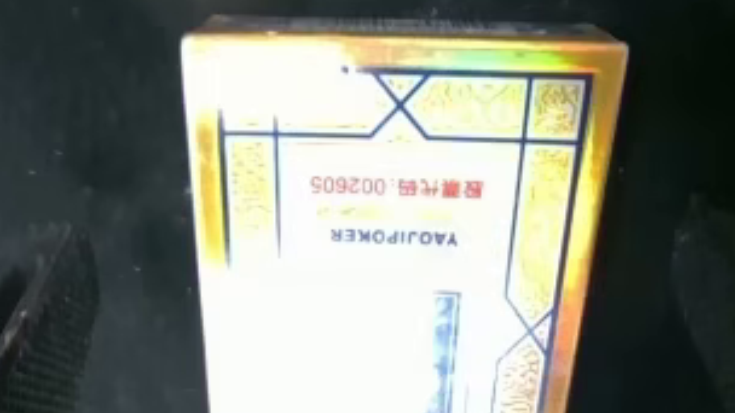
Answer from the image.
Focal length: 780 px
Depth-wise, of the point at [158, 233] and the point at [322, 179], the nearer is the point at [322, 179].
Of the point at [634, 327] and the gold-bordered card box at [395, 281], the one sitting further away is the point at [634, 327].
Measured from the camera, the point at [429, 351] is 13 cm away.
The point at [683, 259] is at a depth of 12 cm.
Seen from the camera, the point at [143, 240] lies at a depth of 14 cm.
The distance from the camera to the point at [712, 303] is 11 cm.
